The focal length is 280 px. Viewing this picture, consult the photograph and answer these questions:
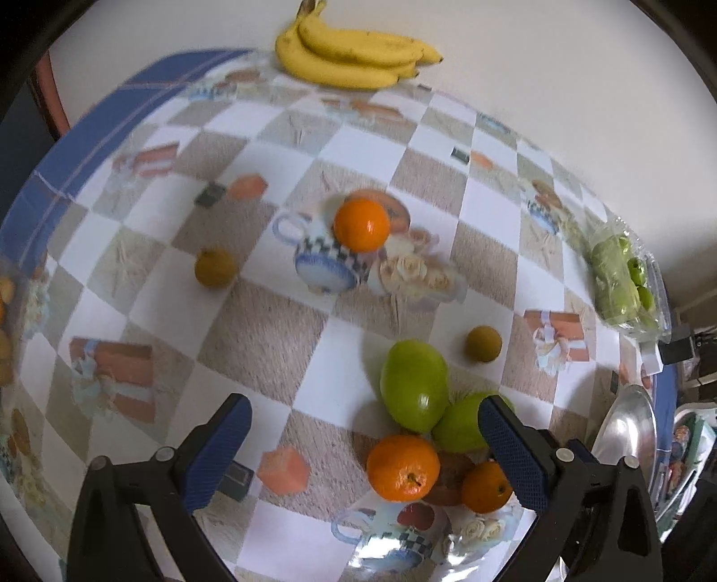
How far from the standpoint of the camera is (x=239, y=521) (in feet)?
0.390

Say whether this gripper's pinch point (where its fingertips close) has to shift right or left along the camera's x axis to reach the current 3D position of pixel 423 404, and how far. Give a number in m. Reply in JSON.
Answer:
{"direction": "right", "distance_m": 0.031}

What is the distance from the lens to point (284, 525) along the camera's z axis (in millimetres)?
124

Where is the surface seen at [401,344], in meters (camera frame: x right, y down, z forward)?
(0.021, 0.016, 0.146)

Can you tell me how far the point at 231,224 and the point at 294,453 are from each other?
0.518ft

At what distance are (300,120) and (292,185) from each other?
3.72 inches

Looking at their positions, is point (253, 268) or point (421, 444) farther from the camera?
point (253, 268)

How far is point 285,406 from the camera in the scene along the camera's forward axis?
0.488 ft

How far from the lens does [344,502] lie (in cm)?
13.6

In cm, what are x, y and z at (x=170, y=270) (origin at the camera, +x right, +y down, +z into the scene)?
(-13.4, -3.1, 15.5)

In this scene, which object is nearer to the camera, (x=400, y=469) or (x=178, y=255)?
(x=400, y=469)

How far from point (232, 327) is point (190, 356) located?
33 millimetres

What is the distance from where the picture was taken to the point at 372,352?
0.169 m

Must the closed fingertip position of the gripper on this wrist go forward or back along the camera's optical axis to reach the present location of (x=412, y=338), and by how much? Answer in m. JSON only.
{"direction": "forward", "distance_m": 0.046}

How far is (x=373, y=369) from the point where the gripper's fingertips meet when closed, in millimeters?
36

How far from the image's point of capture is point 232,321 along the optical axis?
156mm

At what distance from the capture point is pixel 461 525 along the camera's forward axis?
143mm

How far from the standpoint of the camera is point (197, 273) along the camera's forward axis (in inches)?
5.60

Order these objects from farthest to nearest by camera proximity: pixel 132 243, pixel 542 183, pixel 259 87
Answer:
pixel 542 183 → pixel 259 87 → pixel 132 243

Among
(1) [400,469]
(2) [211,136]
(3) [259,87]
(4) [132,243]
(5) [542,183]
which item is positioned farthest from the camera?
(5) [542,183]

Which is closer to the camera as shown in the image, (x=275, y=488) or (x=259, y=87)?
(x=275, y=488)

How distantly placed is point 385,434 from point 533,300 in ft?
0.555

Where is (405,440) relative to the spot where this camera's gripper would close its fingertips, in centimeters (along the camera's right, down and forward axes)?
(2.2, 3.1, 0.1)

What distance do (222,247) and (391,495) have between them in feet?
0.607

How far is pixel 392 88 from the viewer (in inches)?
10.72

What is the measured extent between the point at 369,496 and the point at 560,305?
0.768ft

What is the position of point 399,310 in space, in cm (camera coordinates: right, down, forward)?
(2.4, -0.2, 18.0)
